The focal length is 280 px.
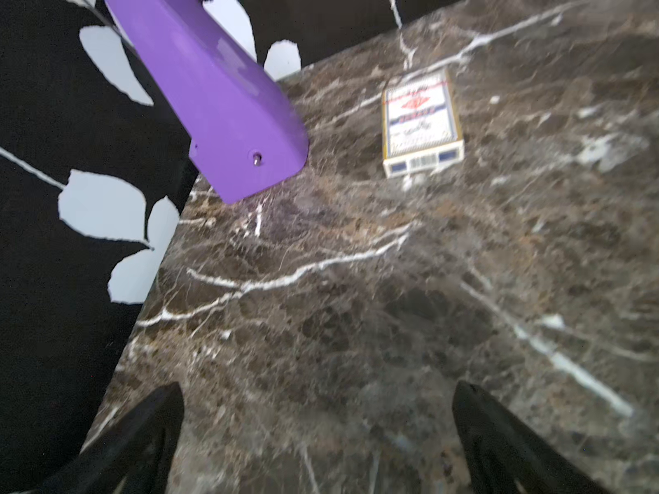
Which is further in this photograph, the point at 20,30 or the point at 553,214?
the point at 20,30

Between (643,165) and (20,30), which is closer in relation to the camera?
(643,165)

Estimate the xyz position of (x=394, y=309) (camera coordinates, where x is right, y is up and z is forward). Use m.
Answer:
(0.043, -0.038, 0.186)

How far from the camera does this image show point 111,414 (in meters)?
0.238

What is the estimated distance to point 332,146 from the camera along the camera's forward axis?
29.0 cm

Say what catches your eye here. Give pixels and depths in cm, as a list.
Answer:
- purple block (222,108): 22.0 cm

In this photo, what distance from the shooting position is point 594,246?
0.159 metres

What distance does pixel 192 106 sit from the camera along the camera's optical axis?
0.216 meters

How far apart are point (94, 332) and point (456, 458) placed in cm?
33.9

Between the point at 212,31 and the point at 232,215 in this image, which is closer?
the point at 212,31

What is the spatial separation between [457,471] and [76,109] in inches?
17.80

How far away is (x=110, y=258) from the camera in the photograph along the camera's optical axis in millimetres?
306

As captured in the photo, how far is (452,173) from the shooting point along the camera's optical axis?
21.7cm

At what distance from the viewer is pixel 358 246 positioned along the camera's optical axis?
0.719 ft

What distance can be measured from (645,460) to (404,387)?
9.5 centimetres

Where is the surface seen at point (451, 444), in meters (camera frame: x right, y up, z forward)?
(0.061, -0.092, 0.143)

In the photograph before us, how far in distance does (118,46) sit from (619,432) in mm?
559

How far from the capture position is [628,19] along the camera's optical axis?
0.725 feet
